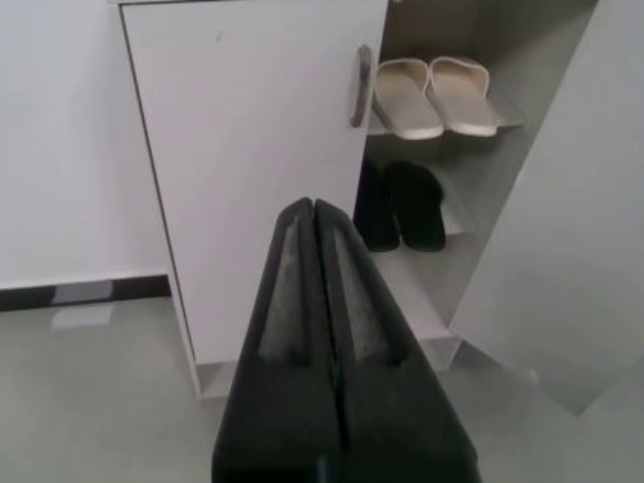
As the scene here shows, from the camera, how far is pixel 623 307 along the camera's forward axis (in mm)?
676

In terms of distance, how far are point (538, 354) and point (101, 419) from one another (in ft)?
2.524

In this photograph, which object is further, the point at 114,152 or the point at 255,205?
the point at 114,152

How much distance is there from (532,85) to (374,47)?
10.77 inches

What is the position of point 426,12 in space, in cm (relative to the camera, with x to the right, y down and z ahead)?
(15.4, -34.4, 76.4)

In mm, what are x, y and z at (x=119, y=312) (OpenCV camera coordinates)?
(-447, 155, 1066)

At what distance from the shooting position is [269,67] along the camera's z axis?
47.2cm

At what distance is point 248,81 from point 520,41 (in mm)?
398

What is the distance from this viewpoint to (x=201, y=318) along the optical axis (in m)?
0.739

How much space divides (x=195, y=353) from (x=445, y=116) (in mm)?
520

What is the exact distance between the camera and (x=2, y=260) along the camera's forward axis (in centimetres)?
92.9

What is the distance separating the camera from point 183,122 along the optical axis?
1.607 ft

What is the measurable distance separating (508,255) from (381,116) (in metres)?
0.287

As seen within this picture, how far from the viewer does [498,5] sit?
2.358 ft

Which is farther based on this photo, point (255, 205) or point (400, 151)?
point (400, 151)

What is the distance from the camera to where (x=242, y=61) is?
1.513 feet

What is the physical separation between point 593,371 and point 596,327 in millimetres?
84

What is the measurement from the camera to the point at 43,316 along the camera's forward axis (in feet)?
3.405

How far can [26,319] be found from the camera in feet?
3.370

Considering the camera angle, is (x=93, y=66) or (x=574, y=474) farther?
(x=574, y=474)

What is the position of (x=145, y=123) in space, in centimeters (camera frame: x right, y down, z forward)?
(-17.5, -11.7, 47.9)
